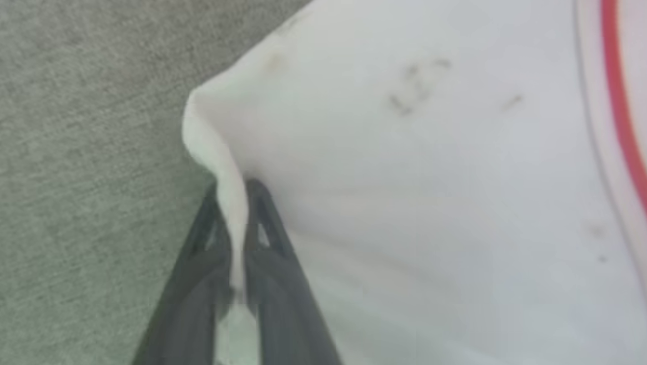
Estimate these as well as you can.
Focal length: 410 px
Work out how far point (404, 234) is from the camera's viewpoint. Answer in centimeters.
10.7

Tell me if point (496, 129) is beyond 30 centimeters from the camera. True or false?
False

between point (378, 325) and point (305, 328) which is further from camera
point (378, 325)

